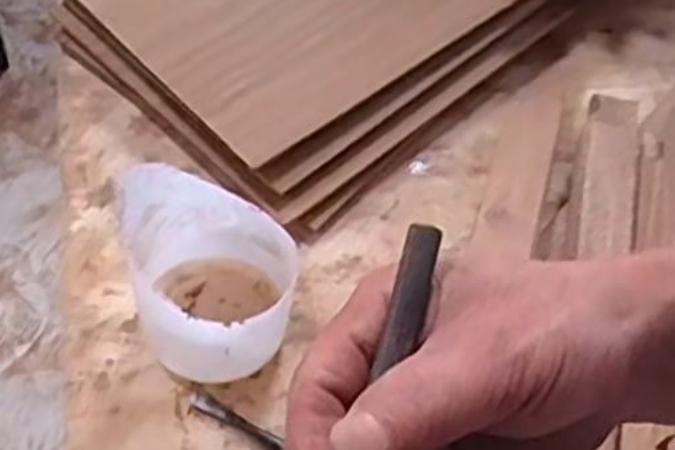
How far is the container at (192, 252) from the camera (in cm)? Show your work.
Endpoints: (198, 176), (198, 384)
Actual size ≈ 12.5 cm
Size in pixels = 384 - 176 = 208 px
Focal length ≈ 910 px
Distance = focal length · actual size / size in pixels = 910 · 12.5 / 208 = 54.7 cm
